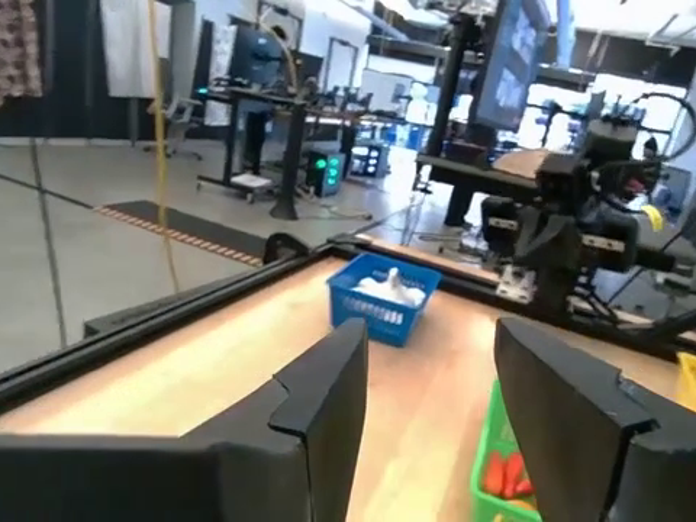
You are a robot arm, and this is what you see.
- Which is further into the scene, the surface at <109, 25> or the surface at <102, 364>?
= surface at <109, 25>
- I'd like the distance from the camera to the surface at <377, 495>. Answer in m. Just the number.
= 0.33
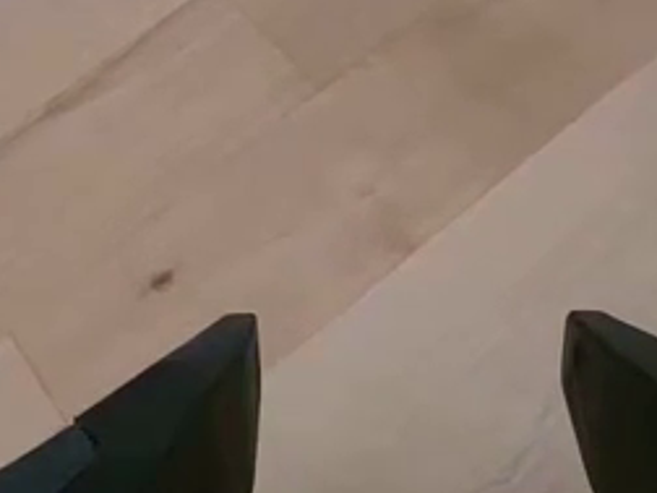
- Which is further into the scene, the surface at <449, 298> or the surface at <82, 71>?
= surface at <82, 71>
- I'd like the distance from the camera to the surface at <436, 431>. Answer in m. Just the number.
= 0.17
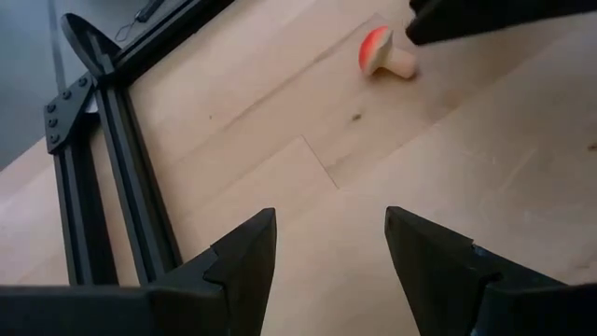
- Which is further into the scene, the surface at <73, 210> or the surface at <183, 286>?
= surface at <73, 210>
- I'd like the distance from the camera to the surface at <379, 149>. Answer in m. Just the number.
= 0.18
